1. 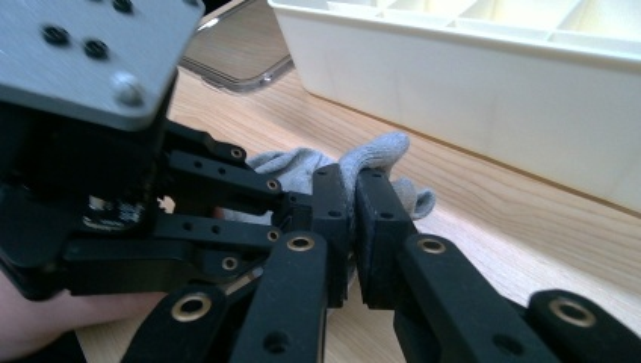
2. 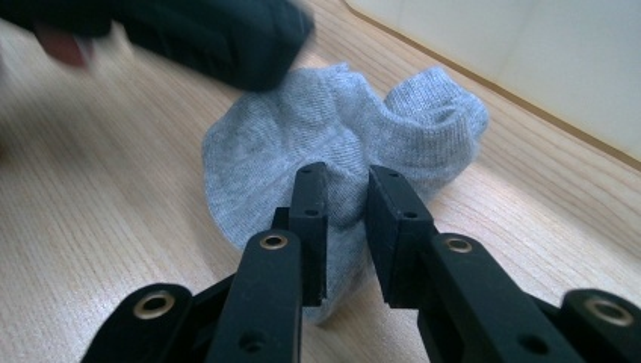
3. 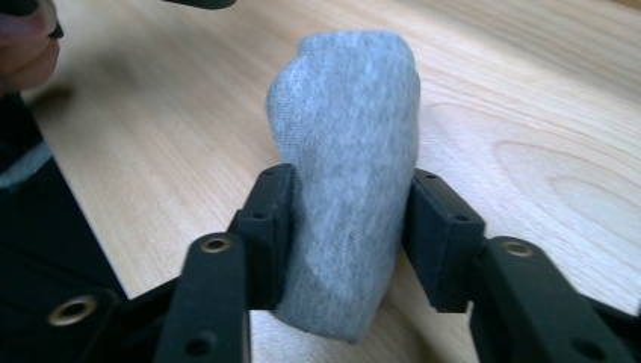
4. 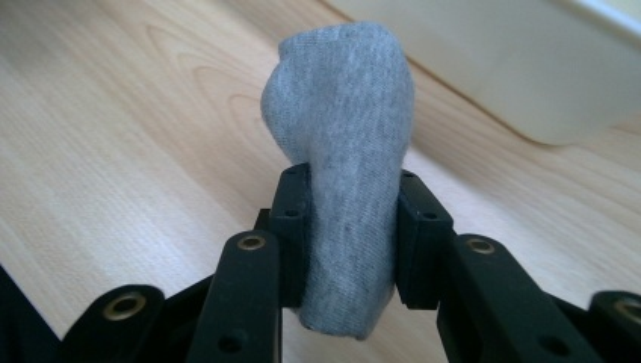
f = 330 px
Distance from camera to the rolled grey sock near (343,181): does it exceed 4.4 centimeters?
yes
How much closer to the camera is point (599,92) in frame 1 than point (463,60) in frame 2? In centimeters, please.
3.2 centimeters
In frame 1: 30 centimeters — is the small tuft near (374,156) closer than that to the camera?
yes
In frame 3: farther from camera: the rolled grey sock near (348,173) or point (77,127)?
point (77,127)
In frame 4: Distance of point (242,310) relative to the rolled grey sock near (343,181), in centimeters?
roughly 4.2 centimeters
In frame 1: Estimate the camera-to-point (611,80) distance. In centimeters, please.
roughly 11.9 centimeters
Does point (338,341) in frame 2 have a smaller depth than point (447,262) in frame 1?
no
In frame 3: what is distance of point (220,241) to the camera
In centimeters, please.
roughly 7.0 centimeters
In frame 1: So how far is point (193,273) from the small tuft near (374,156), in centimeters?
roughly 7.5 centimeters
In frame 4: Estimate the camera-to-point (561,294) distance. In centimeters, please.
roughly 14.9 centimeters
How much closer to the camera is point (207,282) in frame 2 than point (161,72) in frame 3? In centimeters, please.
7.4 centimeters
